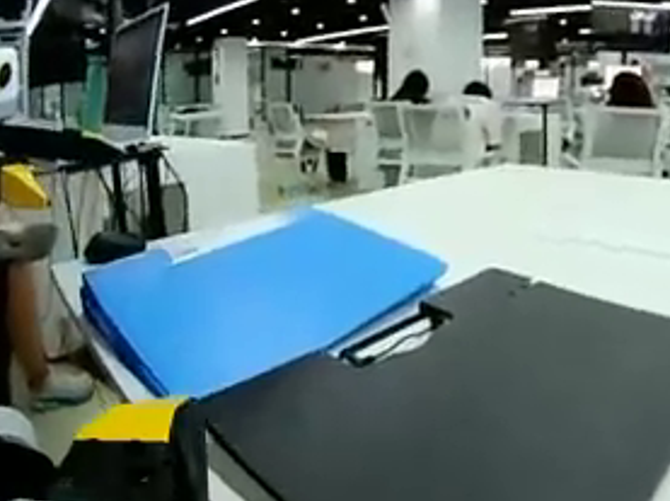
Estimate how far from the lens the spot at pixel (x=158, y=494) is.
Around 81 mm.

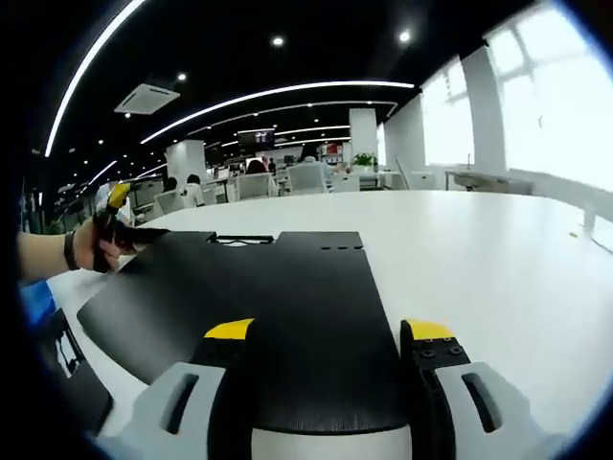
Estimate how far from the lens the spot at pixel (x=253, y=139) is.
Around 2864 mm.

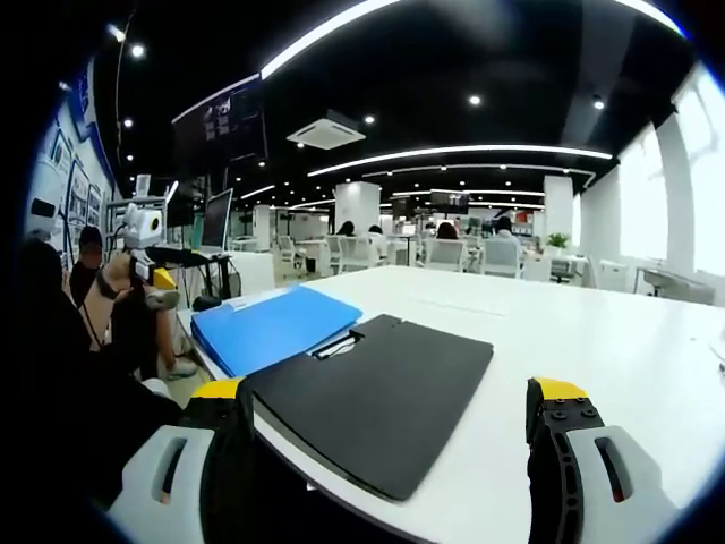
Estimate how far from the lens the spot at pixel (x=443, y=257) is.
Around 2836 mm.

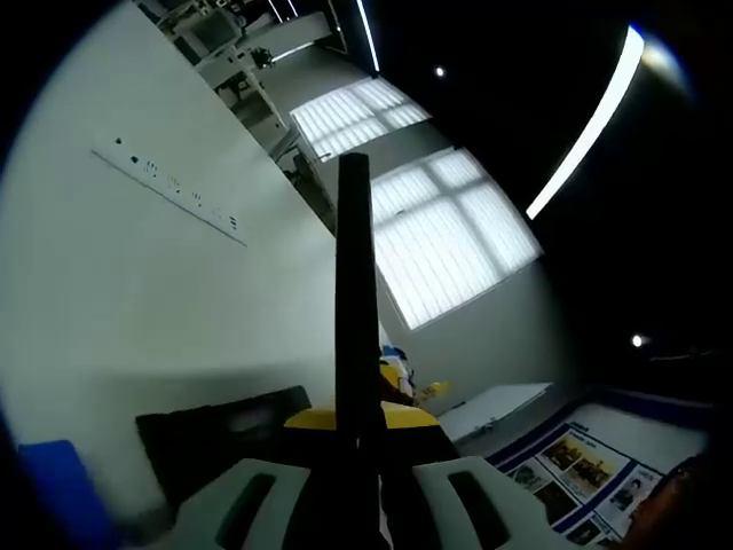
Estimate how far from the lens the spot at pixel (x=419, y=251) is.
Around 2411 mm.

